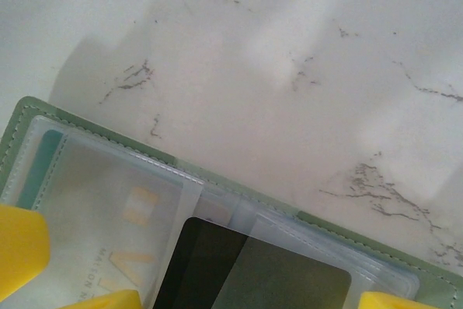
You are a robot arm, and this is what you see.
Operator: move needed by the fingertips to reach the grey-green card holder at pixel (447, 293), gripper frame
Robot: right: 0.063m / up: 0.001m / forward: 0.005m
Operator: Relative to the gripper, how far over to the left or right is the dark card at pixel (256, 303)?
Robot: right: 0.002m
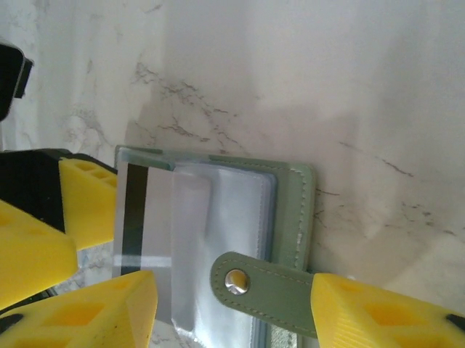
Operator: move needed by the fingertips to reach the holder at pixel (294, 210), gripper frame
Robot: right: 0.024m / up: 0.012m / forward: 0.028m
